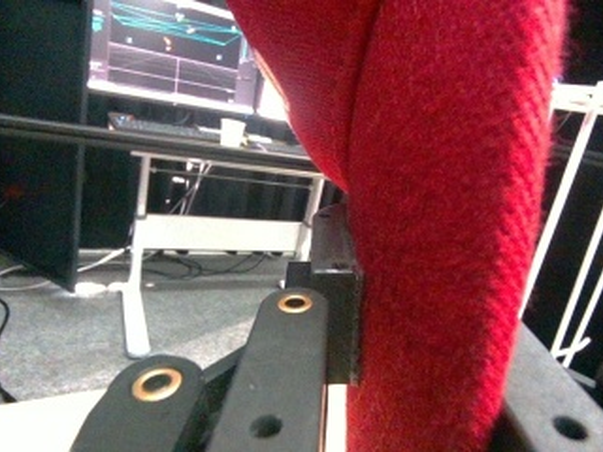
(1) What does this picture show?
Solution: It shows a robot gripper holding red cloth up close, with a computer desk in the background.
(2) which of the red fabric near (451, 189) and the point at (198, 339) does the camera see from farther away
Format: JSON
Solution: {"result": "point at (198, 339)"}
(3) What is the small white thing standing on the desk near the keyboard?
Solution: It looks like a white cup.
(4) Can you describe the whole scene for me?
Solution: A piece of red fabric hangs very close to the camera, held up by the dark jaws of a gripper. Behind it is a desk with pale metal legs, holding a keyboard, a white cup and a lit monitor. Grey carpet, loose cables and dark curtains fill the rest of the room.
